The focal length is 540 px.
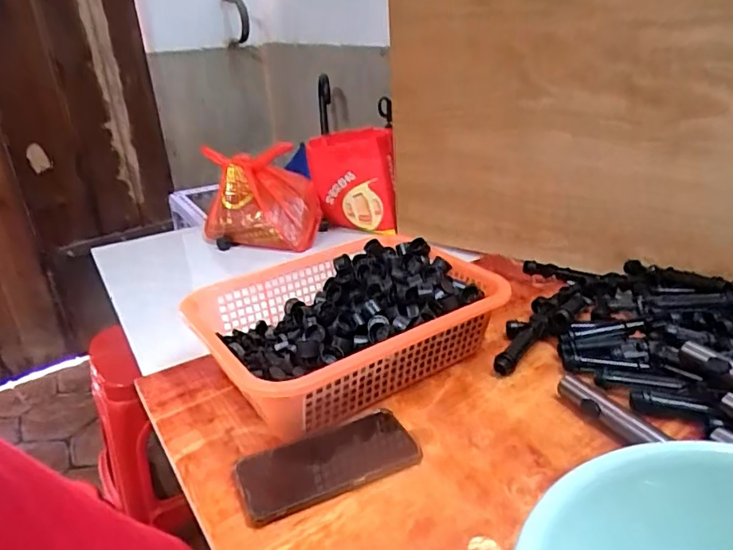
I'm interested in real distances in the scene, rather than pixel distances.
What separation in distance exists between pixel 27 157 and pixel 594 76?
5.319 feet

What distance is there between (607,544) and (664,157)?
606 mm

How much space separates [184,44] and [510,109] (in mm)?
2006

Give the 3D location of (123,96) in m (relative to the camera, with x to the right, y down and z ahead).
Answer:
(-0.767, -0.561, 1.715)

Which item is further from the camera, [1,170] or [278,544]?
[1,170]

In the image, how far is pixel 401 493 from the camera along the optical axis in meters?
0.47

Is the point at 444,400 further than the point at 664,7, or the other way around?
the point at 664,7

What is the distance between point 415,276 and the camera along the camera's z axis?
66.9 cm

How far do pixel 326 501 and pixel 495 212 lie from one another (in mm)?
632

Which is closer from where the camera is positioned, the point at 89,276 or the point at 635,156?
the point at 635,156

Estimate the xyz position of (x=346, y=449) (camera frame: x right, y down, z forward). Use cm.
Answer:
(-2.1, 18.2, 56.7)

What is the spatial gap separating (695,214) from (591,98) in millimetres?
242

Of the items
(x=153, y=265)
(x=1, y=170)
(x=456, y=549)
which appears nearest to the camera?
(x=456, y=549)

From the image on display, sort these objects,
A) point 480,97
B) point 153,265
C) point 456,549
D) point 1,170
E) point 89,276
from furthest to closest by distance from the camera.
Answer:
point 89,276 → point 1,170 → point 153,265 → point 480,97 → point 456,549

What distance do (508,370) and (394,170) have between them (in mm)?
555

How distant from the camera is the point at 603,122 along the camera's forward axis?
0.84 m

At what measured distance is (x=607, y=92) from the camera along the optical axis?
0.84 m

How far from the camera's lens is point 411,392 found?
60.6 cm

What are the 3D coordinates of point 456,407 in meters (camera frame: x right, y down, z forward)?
(0.097, 0.142, 0.577)

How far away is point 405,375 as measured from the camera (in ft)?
1.96

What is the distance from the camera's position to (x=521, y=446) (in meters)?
0.52

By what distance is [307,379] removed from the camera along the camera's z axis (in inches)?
18.98

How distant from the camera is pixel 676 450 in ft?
1.26
